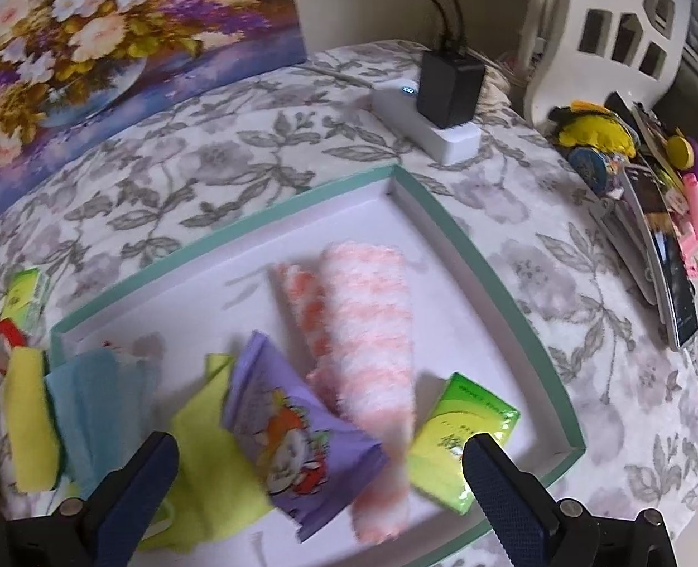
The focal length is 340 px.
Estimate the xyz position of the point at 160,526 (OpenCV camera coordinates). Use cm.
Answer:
(-10.9, 13.9, 14.0)

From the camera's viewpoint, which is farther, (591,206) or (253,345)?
(591,206)

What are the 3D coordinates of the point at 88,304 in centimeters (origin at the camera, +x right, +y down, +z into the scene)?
(-18.4, 0.8, 19.4)

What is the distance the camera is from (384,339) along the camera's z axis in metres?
0.160

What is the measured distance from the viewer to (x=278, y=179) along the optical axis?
284 millimetres

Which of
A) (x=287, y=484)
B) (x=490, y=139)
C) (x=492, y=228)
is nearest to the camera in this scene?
(x=287, y=484)

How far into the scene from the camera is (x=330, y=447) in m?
0.119

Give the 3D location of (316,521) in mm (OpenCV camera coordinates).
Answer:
(-12, 99, 118)

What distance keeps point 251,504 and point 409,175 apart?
238 millimetres

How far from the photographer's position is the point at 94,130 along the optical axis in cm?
33.7

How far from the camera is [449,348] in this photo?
0.675 feet

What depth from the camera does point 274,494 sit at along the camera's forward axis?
0.121 meters

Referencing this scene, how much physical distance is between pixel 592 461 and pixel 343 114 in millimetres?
372

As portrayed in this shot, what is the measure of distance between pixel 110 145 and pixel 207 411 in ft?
1.278

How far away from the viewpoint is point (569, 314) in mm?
219

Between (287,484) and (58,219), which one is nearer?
(287,484)

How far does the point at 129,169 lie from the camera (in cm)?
30.9

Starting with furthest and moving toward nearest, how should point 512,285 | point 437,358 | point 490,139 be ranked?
point 490,139 → point 512,285 → point 437,358

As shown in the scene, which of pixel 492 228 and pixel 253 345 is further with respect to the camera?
pixel 492 228

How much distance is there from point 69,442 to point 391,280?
21.2 centimetres

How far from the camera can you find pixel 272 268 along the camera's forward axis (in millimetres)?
235

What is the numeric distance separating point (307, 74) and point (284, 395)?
40.5 cm

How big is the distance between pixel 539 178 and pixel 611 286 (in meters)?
0.123
